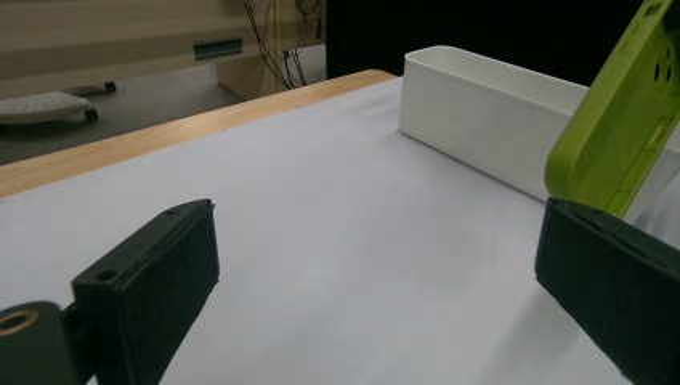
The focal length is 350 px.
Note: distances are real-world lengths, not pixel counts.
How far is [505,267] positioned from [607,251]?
228mm

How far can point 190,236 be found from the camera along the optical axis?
0.260ft

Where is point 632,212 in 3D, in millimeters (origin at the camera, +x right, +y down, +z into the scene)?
(254, 17, 300)

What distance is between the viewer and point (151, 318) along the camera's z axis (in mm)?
66

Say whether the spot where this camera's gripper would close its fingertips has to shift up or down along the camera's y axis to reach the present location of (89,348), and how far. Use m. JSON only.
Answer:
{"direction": "down", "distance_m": 0.019}

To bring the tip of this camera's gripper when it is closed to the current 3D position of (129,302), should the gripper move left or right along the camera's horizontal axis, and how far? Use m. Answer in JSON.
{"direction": "left", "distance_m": 0.046}

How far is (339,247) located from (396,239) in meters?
0.05

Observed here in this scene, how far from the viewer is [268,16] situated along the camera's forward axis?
4.943 ft

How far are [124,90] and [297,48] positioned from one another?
1.01 metres

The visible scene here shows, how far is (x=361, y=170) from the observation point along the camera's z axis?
373 millimetres

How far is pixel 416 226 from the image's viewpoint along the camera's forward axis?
309mm

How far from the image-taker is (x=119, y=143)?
0.42m

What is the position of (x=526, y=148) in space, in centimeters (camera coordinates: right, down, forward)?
(18.1, -4.3, 33.6)

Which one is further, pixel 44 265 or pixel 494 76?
pixel 494 76

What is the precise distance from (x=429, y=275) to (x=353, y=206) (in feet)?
0.31

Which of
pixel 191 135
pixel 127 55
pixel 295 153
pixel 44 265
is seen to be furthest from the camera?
pixel 127 55

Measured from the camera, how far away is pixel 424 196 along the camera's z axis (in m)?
0.34

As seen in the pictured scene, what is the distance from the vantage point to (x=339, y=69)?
1452 mm

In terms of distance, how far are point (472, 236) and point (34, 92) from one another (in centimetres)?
139.9

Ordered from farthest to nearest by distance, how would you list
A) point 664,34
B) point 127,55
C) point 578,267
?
point 127,55 → point 664,34 → point 578,267

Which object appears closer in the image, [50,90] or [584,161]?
[584,161]

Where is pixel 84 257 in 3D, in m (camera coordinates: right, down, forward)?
(-0.189, 0.048, 0.255)

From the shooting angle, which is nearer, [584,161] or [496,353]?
[584,161]

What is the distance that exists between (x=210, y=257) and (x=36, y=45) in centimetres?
139.0

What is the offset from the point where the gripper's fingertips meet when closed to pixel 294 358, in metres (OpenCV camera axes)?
(-0.037, 0.092, 0.095)

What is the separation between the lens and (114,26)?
116.1 centimetres

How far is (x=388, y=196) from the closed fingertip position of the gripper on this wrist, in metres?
0.23
